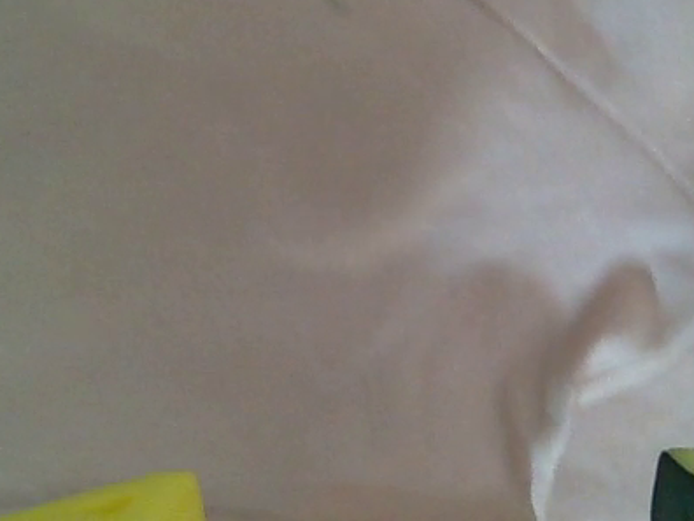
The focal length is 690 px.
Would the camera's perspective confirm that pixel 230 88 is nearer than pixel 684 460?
No

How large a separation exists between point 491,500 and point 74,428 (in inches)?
4.17

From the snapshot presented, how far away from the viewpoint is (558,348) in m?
0.172

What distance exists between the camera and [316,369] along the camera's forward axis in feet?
0.546

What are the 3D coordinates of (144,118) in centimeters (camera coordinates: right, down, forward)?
(-4.1, -2.9, 14.3)

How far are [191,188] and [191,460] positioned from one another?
2.62 inches

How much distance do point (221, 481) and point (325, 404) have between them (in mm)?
32

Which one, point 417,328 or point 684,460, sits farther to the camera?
point 417,328

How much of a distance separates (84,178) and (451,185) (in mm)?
78

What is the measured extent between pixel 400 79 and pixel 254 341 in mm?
68

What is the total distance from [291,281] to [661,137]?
9.3 centimetres

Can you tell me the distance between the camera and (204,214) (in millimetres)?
151

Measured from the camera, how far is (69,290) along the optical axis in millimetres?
154

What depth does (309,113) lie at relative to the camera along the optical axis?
0.146 meters

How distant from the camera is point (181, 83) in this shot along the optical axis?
0.142 metres

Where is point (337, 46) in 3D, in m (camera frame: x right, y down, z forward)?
(-0.002, -0.045, 0.142)

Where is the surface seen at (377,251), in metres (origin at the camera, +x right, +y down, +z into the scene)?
(0.007, -0.002, 0.158)

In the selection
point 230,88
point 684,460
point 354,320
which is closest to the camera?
point 684,460

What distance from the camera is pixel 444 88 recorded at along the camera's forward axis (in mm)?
147

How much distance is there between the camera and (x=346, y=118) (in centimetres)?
14.8

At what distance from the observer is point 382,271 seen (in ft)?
0.525

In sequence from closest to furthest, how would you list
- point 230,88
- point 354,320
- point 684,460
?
point 684,460 < point 230,88 < point 354,320

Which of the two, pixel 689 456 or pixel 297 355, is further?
pixel 297 355
